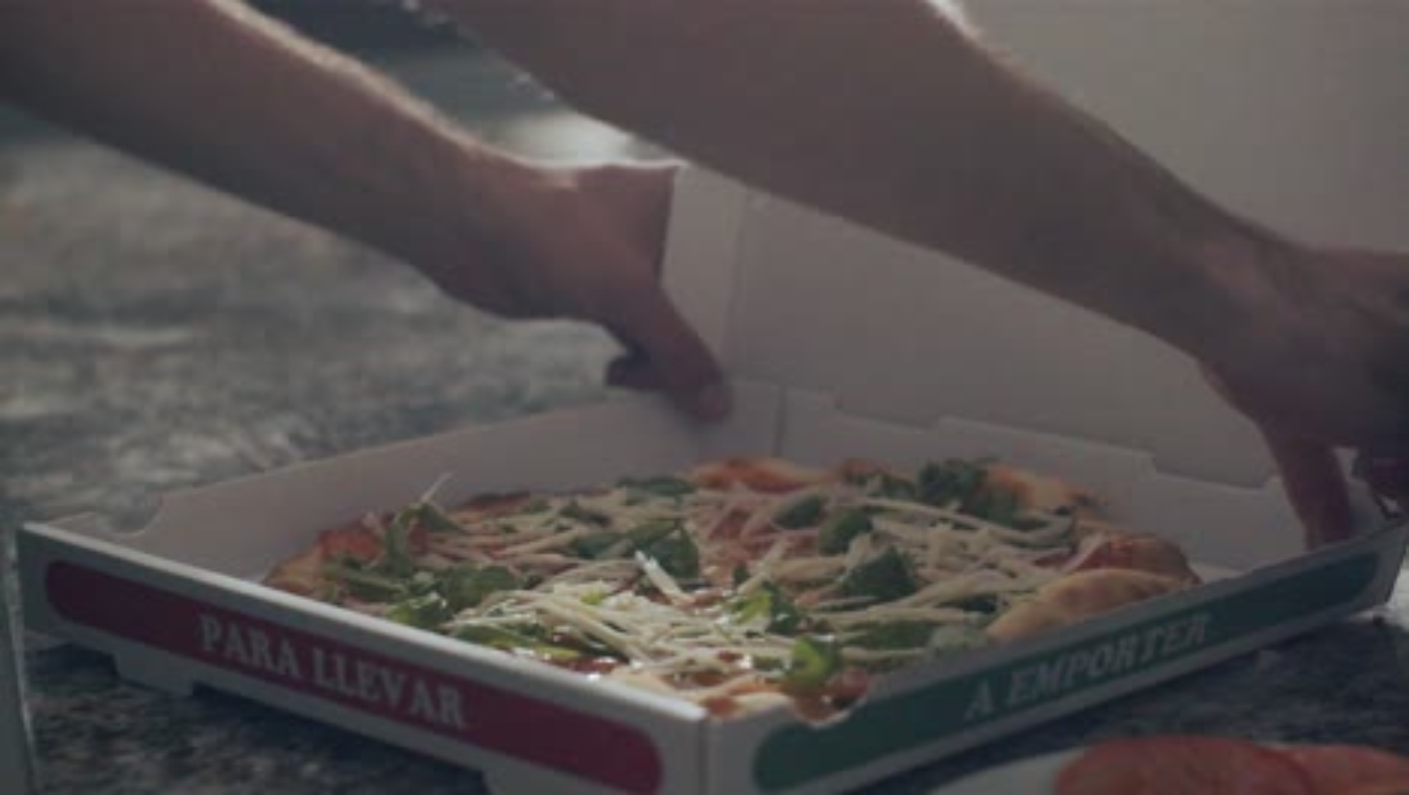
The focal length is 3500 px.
In this image, the depth of the pizza near (745, 576) is roughly 1.11 meters.
The longest measurement of the pizza near (745, 576) is around 0.29 meters.
